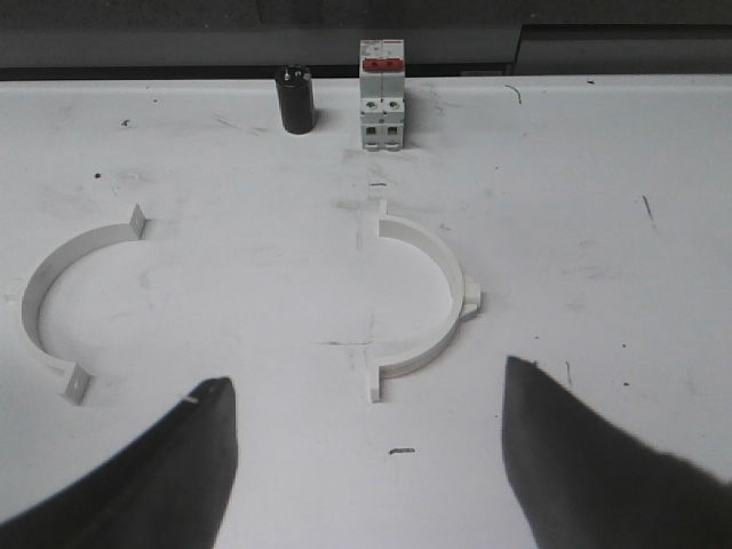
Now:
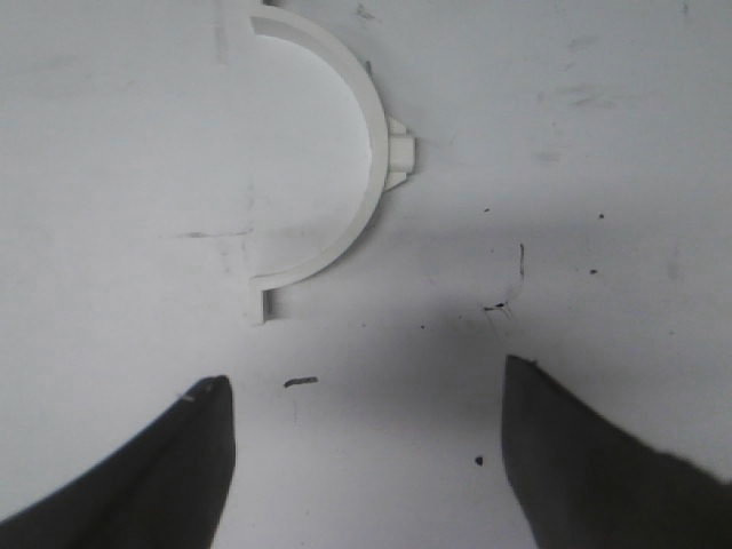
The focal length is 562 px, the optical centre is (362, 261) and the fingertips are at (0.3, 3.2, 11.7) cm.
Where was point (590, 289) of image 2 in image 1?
[627, 397]
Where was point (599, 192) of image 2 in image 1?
[619, 331]
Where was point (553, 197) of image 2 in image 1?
[584, 331]
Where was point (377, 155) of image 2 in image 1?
[456, 300]
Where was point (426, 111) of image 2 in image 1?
[488, 277]
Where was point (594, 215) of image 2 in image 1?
[618, 345]
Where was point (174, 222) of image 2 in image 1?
[320, 335]
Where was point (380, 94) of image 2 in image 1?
[458, 261]
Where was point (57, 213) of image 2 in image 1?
[247, 327]
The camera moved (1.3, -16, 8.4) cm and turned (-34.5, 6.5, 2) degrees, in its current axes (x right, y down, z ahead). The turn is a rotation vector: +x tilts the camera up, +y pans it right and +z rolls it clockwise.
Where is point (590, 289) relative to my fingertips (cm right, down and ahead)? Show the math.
Match in image 1: (627, 397)
Lens distortion: small
Corrected for the turn = (627, 397) rotated by (34.5, -6.5, -2) degrees = (559, 39)
Shift in y = 39 − 289 = -250 px
Pixels from centre = 39 − 261 = -222 px
Depth = (focal length × move down − pixels from centre × move ahead) / shift = (562 × (-16) − (-222) × 8.4) / (-250) = (-8992 − (-1864.8)) / (-250) = -7127.2 / (-250) = 28.5 cm
Right of the camera = (x − centre x) × depth / focal length = (590 − 362) × 28.5 / 562 = 11.6 cm
Down from the camera = (y − centre y) × depth / focal length = (289 − 261) × 28.5 / 562 = 1.4 cm
Offset = (right, down, depth) − fingertips = (11.6, 1.4, 28.5) − (0.3, 3.2, 11.7) = (11.3, -1.8, 16.8) cm
Between the fingers? no
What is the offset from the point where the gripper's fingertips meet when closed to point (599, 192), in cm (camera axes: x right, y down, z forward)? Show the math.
Match in image 1: (619, 331)
Lens distortion: small
Corrected for the turn = (619, 331) rotated by (34.5, -6.5, -2) degrees = (565, -35)
Shift in y = -35 − 192 = -227 px
Pixels from centre = -35 − 261 = -296 px
Depth = (focal length × move down − pixels from centre × move ahead) / shift = (562 × (-16) − (-296) × 8.4) / (-227) = (-8992 − (-2486.4)) / (-227) = -6505.6 / (-227) = 28.7 cm
Right of the camera = (x − centre x) × depth / focal length = (599 − 362) × 28.7 / 562 = 12.1 cm
Down from the camera = (y − centre y) × depth / focal length = (192 − 261) × 28.7 / 562 = -3.5 cm
Offset = (right, down, depth) − fingertips = (12.1, -3.5, 28.7) − (0.3, 3.2, 11.7) = (11.8, -6.7, 17.0) cm
Between the fingers? no
